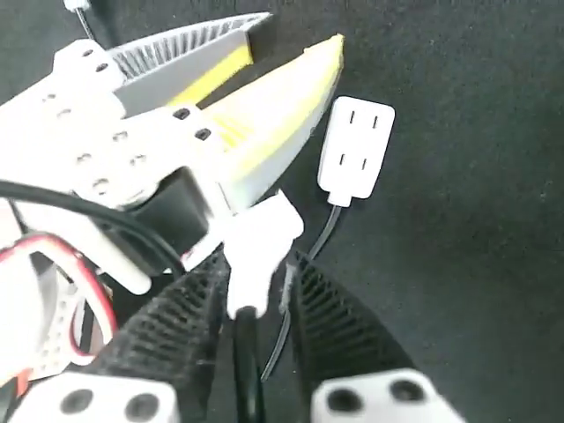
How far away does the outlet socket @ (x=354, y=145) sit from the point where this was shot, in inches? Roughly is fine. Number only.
8
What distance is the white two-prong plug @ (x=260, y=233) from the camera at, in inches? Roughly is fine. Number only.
5
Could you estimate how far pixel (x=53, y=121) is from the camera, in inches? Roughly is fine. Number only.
5
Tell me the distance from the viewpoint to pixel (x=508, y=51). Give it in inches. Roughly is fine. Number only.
8
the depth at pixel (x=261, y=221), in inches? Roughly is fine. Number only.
5
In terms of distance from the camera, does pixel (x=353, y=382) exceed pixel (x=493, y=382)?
No.
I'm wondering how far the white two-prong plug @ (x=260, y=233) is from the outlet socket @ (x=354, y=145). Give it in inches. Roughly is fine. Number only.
4
